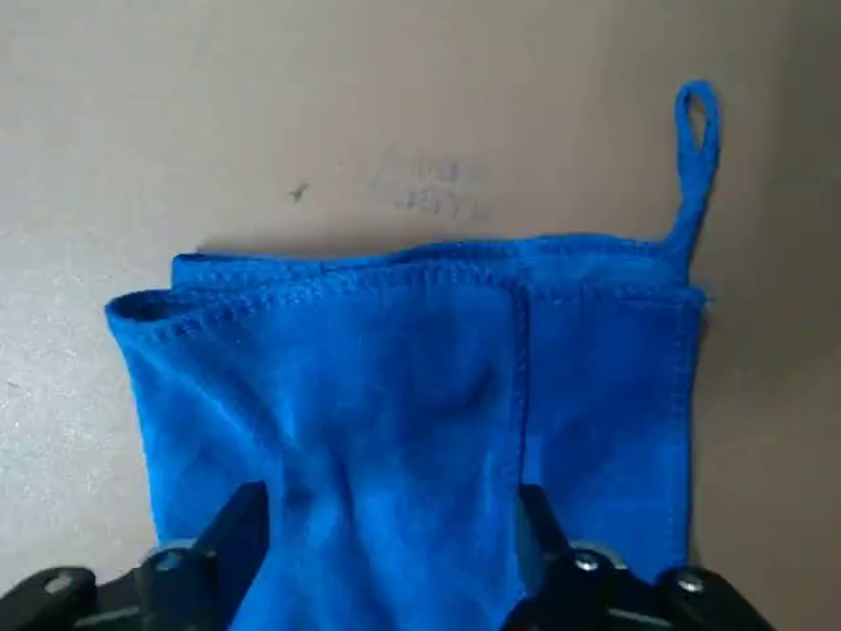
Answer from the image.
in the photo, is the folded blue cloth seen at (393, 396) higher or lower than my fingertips higher
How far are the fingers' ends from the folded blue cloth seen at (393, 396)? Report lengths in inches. 1.3
